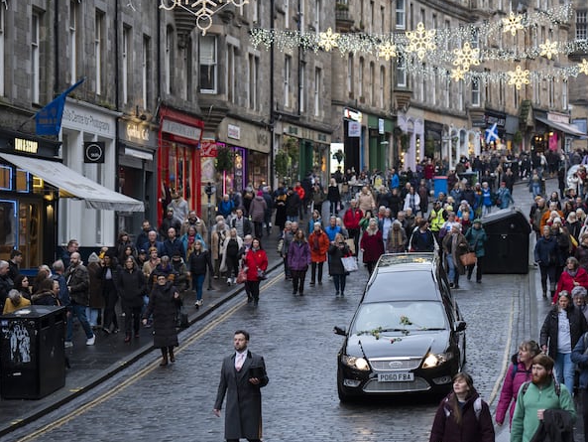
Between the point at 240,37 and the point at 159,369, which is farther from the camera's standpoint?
the point at 240,37

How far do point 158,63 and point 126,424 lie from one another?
2612 centimetres

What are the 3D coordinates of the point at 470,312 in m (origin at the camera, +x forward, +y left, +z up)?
(28.06, -3.64, -1.88)

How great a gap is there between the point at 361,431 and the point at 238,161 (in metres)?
35.9

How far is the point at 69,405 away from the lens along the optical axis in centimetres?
2015

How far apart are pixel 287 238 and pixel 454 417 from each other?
22.7m

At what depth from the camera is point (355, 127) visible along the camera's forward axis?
224 feet

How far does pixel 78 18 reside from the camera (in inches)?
1432

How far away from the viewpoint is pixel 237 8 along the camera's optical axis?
1959 inches

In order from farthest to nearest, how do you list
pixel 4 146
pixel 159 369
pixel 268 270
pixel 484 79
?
pixel 484 79 → pixel 268 270 → pixel 4 146 → pixel 159 369

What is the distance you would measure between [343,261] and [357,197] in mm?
12589

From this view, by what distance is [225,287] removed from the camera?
1330 inches

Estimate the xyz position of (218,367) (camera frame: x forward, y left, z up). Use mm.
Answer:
(22913, 1264, -2446)

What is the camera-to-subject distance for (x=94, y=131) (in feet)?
123

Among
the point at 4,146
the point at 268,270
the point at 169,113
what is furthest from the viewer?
the point at 169,113

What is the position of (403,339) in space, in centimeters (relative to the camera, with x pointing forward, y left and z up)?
(1946, -156, -169)

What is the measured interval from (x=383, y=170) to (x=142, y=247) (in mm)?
45989

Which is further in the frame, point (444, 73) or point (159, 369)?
point (444, 73)

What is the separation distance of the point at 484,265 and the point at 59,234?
36.3ft

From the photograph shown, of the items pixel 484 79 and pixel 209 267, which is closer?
pixel 209 267

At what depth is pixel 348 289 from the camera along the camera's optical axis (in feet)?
108

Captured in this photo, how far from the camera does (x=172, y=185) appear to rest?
151 feet

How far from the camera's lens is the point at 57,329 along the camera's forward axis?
20981 mm
